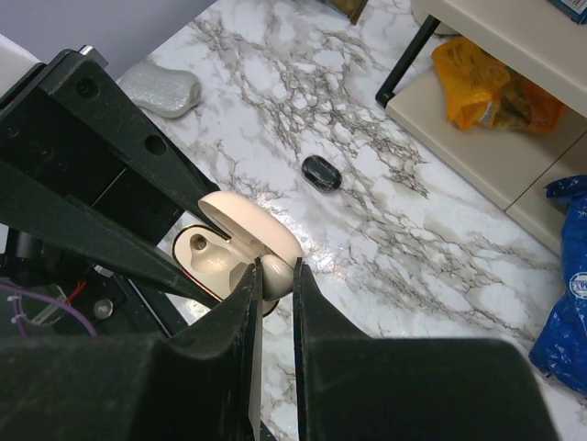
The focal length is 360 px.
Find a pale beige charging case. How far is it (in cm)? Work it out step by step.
Pixel: (215, 259)
Opposite edges: (212, 295), (265, 210)
Size in pixels = √((265 - 212)² + (295 - 210)²) = 100 px
Actual size ≈ 4.3 cm
Depth = focal length × actual size / size in pixels = 360 × 4.3 / 100 = 15.5 cm
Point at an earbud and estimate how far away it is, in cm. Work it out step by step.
Pixel: (278, 273)
Opposite edges: (276, 257), (279, 299)
Size in pixels = √((279 - 276)² + (299 - 257)²) = 42 px
Actual size ≈ 1.8 cm
Depth = focal length × actual size / size in pixels = 360 × 1.8 / 42 = 15.4 cm
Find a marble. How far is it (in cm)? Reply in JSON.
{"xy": [416, 257], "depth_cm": 50.2}
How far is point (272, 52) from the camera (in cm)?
63.9
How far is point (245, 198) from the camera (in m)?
0.15
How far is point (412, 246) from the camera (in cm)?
50.7
